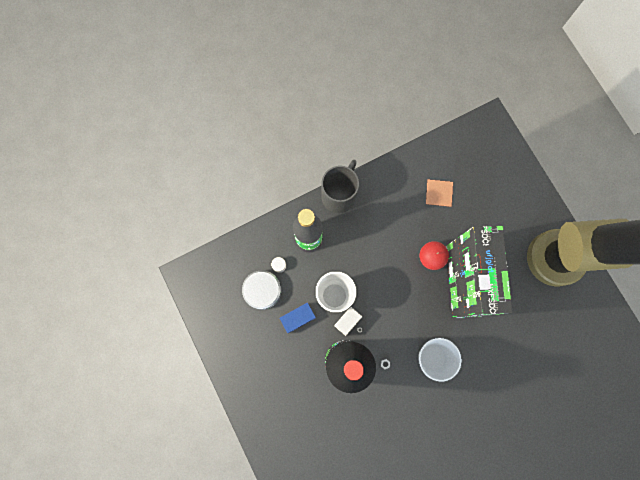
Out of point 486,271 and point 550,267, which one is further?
point 550,267

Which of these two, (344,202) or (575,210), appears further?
(575,210)

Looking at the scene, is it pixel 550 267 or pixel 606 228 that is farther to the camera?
pixel 550 267

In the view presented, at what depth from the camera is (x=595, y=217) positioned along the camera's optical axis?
1832 mm

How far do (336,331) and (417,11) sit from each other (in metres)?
1.438

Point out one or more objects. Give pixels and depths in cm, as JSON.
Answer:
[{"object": "cup", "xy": [335, 292], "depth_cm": 114.0}, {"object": "mug", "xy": [340, 188], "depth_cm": 118.4}]

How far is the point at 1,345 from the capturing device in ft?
5.761

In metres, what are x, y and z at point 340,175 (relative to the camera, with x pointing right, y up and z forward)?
(0.046, 0.146, 1.146)

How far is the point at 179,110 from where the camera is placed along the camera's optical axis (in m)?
1.913

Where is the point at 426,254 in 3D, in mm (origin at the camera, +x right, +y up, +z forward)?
(233, -32, 1107)

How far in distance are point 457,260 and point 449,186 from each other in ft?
0.670

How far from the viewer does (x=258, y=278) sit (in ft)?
3.659

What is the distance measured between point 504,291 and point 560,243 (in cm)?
18.6

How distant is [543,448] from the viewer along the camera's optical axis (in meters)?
1.082

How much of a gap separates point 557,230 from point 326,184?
1.735 ft

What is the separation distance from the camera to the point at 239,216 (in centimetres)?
183.7

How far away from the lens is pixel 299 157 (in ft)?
6.160

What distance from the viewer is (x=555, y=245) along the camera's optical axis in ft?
3.538
